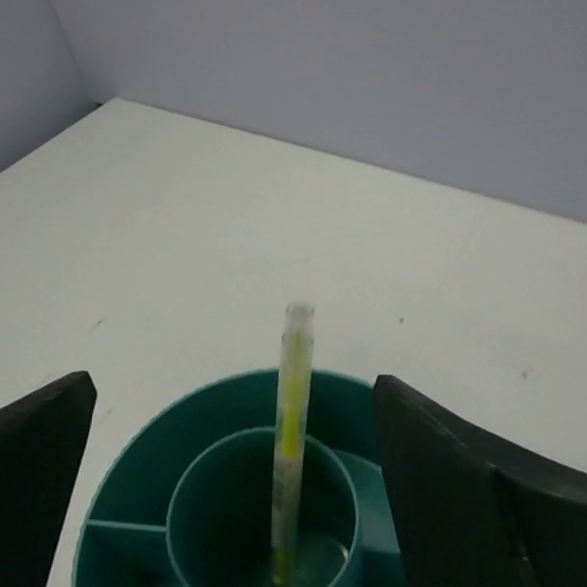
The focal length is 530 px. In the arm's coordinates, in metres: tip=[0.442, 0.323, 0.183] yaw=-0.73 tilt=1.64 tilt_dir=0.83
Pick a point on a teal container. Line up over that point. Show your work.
Teal container: pixel (179, 487)
Going straight down, the gripper lands at: (301, 580)
Gap right in the picture ≈ -0.027 m
Gap up in the picture ≈ -0.008 m (as if seen from straight overhead; perspective puts the point's pixel above the landing spot)
Picture right, in the arm's axes = (cos(yaw), sin(yaw)) = (cos(-0.73), sin(-0.73)) = (0.745, -0.667)
Picture up, in the arm's axes = (-sin(yaw), cos(yaw)) = (0.667, 0.745)
Move = gap right · picture right + gap up · picture up = -0.027 · (0.745, -0.667) + (-0.008) · (0.667, 0.745) = (-0.025, 0.012) m
Goal = tip + move = (0.442, 0.323) + (-0.025, 0.012) = (0.417, 0.335) m
Distance to move = √((-0.025)² + 0.012²) = 0.028 m
Lined up already (within 0.02 m)? 0.028 ≥ 0.02, so no
